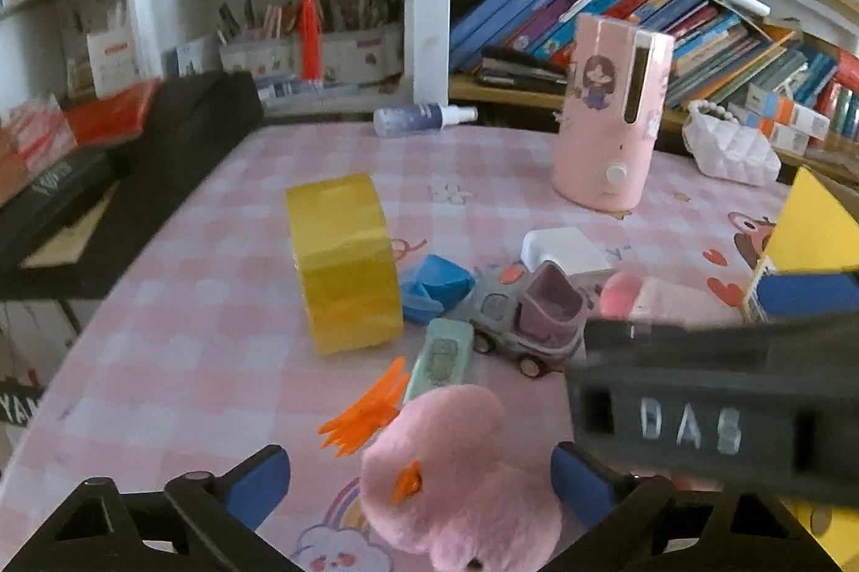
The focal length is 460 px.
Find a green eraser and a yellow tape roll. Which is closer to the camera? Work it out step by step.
Green eraser: at (443, 361), depth ≈ 22.0 cm
Yellow tape roll: at (344, 265), depth ≈ 19.7 cm
Compare the depths: 19.7 < 22.0
Closer: yellow tape roll
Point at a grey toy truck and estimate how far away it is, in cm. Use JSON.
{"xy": [535, 318], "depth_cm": 21.8}
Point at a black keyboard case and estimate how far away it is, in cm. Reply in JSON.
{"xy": [46, 203], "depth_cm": 29.6}
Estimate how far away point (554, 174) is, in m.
0.390
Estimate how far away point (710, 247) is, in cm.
34.3
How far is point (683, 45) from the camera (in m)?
0.468
